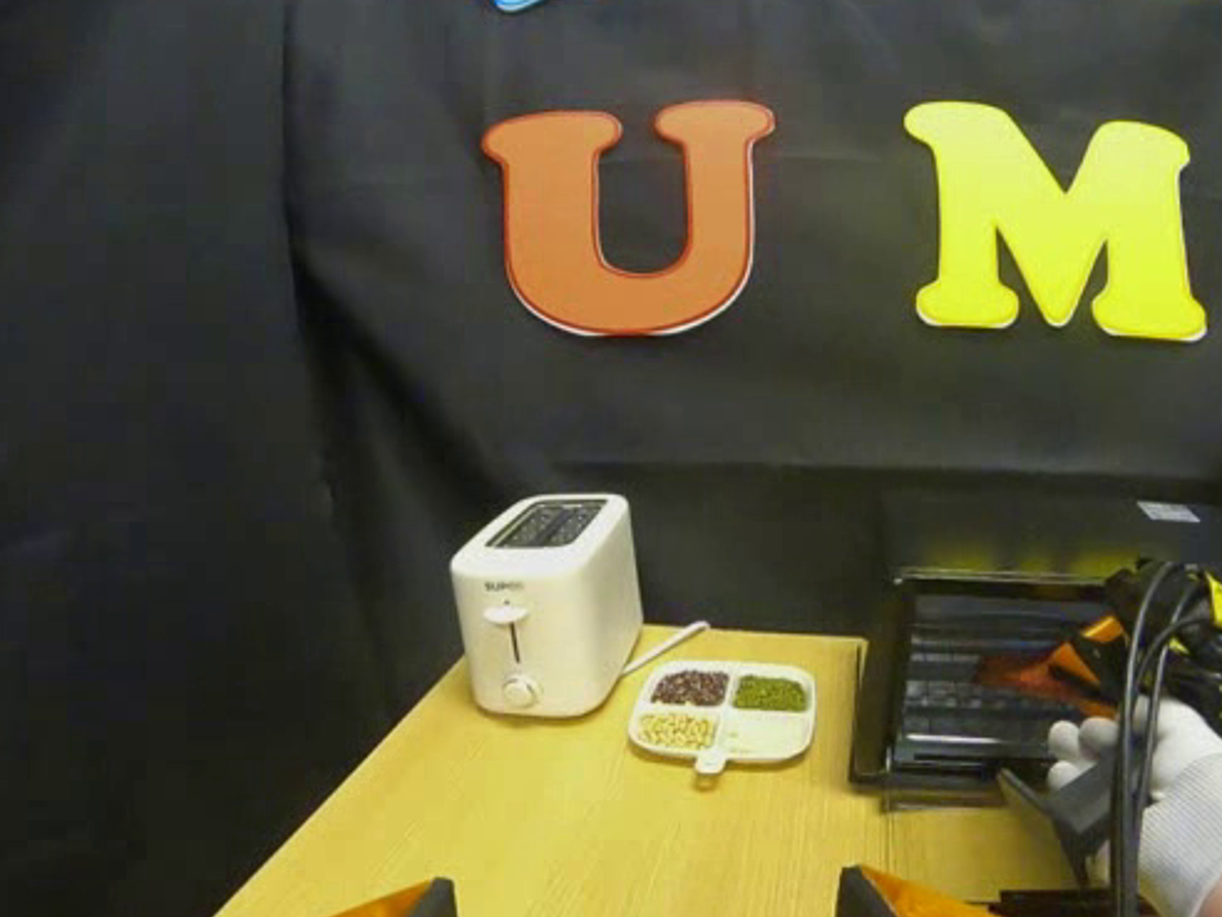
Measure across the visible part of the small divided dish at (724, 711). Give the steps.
Real size ≈ 14.7 cm
Edges: (632, 715), (815, 720)
Size in the image = sqrt((815 - 632)^2 + (720 - 715)^2) = 183 px
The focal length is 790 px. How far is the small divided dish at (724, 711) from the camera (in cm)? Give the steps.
Distance from the camera = focal length * real size / size in the image = 790 * 14.7 / 183 = 63.5 cm
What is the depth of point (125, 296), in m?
0.563
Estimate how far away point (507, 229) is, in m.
0.748
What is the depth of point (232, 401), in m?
0.690
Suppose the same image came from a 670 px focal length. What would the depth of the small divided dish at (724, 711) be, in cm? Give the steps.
Distance from the camera = focal length * real size / size in the image = 670 * 14.7 / 183 = 53.8 cm
